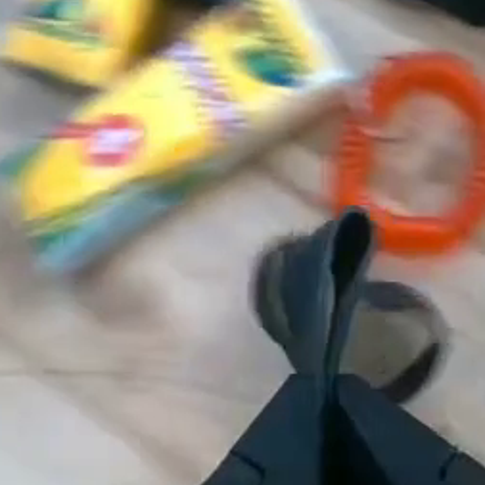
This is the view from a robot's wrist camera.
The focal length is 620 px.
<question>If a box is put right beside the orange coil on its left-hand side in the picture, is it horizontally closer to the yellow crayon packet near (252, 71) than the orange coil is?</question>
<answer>yes</answer>
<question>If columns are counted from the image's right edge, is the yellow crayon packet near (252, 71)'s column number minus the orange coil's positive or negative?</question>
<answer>positive</answer>
